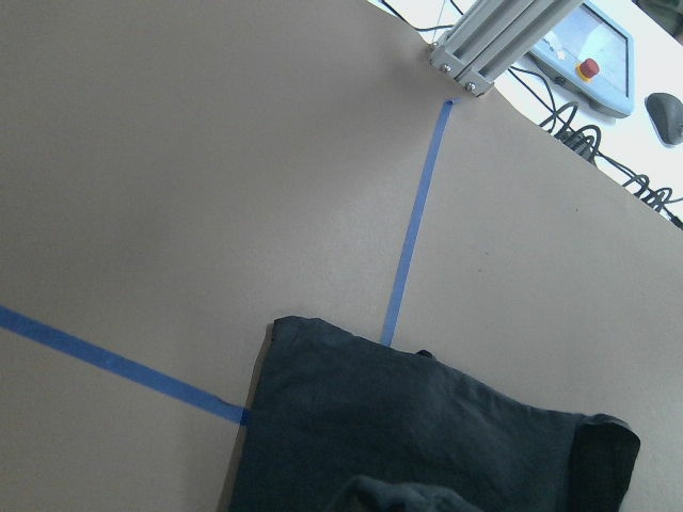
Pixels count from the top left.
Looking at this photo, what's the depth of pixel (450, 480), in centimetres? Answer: Maybe 34.7 cm.
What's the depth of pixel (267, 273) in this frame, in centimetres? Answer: 34.1 cm or so.
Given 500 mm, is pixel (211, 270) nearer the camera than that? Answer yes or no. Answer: yes
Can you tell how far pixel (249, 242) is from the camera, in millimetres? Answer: About 343 mm from the camera.
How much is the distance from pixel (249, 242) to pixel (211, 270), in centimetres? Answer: Close to 3.4 cm.
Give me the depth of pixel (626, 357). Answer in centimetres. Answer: 48.8 cm.
